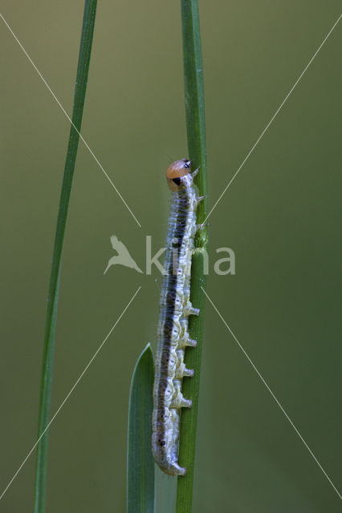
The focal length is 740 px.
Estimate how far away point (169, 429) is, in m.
0.064
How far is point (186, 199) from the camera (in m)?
0.064
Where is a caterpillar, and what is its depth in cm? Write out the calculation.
Location: (173, 317)
Endpoints: (164, 471), (185, 159)
Size in the image = √((185 − 164)² + (471 − 159)²) = 313 px
Real size ≈ 2.7 cm
Depth = focal length × real size / size in the image = 740 × 2.7 / 313 = 6.4 cm
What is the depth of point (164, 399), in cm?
6.4
